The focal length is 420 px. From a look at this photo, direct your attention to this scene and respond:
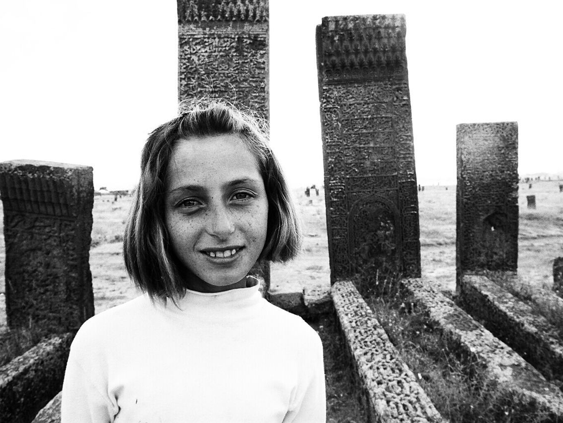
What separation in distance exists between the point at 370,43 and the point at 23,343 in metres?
5.31

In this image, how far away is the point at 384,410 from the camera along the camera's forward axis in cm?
244

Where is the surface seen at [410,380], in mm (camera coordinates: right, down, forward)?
(845, 1107, 2723)

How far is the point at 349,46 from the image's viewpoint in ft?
18.6

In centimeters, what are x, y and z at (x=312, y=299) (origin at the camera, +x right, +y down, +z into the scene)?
(41, 114, 543)

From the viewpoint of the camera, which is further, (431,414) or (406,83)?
(406,83)

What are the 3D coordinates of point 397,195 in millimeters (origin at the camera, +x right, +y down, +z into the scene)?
(1599, -220, 5749)

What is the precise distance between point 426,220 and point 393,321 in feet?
48.1

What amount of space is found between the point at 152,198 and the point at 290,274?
28.4 ft

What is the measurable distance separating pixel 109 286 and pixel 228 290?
322 inches

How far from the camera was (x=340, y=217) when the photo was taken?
5749 mm

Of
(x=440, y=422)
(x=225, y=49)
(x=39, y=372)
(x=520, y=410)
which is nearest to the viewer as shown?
(x=440, y=422)

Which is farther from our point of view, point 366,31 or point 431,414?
point 366,31

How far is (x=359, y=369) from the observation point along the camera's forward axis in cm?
313

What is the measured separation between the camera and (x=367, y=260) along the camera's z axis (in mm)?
5792

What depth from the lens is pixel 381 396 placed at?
2593mm

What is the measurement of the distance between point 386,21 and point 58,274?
506 cm

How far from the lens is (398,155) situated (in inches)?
225

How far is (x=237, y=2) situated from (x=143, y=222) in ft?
16.2

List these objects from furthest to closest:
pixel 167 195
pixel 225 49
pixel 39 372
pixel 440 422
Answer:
pixel 225 49
pixel 39 372
pixel 440 422
pixel 167 195

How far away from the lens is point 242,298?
1012 millimetres

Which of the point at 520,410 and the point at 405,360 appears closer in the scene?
the point at 520,410

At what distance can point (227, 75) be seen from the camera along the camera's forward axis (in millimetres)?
5254
